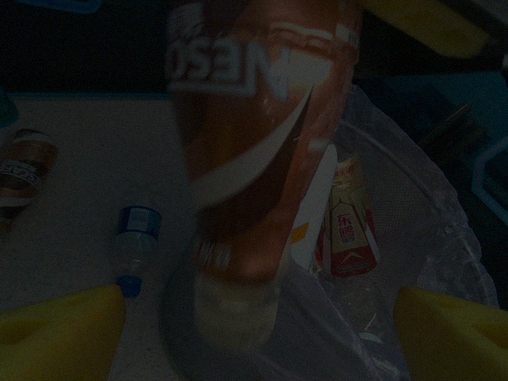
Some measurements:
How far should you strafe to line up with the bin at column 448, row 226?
Maybe 0.196 metres right.

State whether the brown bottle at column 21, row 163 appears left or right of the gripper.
Pretty sure it's left.

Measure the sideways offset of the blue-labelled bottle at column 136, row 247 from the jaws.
Roughly 0.155 metres left for the blue-labelled bottle at column 136, row 247.

